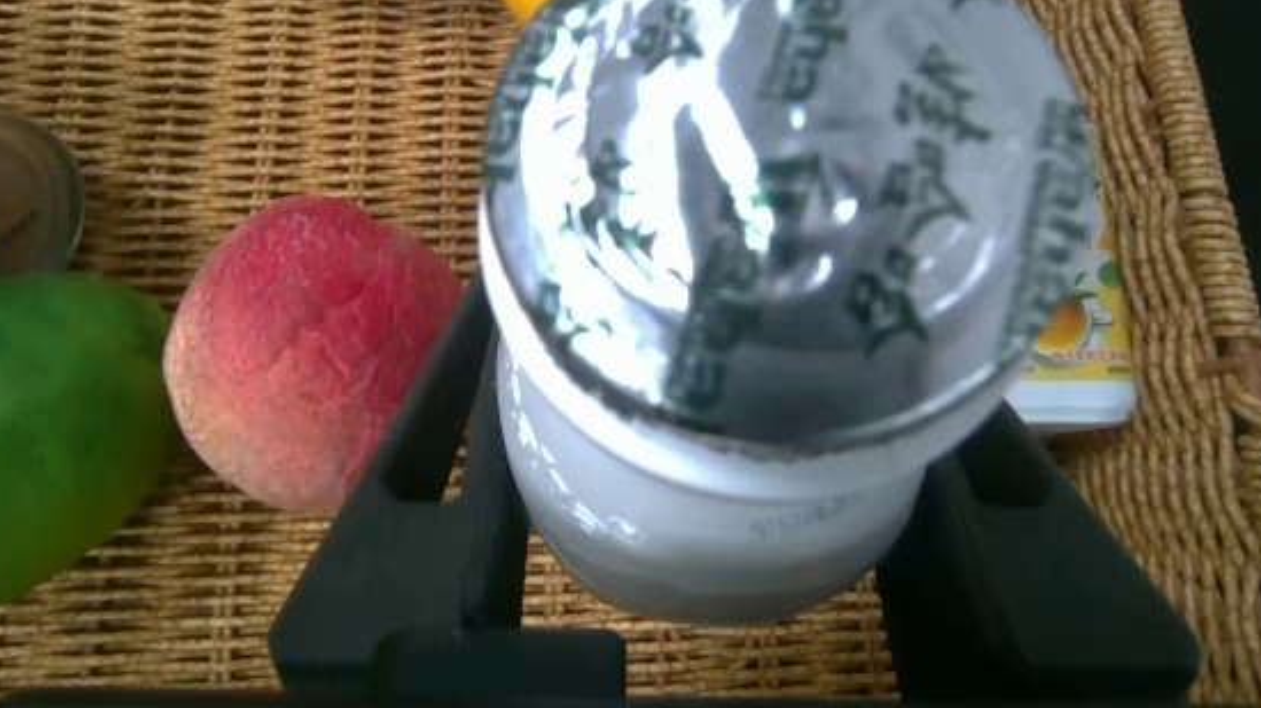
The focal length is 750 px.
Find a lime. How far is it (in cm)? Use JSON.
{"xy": [17, 434], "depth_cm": 14.3}
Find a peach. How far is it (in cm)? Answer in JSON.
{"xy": [306, 351], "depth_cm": 13.8}
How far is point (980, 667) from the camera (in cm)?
8.1
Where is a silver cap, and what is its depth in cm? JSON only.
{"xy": [773, 227], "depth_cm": 6.0}
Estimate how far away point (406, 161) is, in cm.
22.6
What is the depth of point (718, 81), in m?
0.063
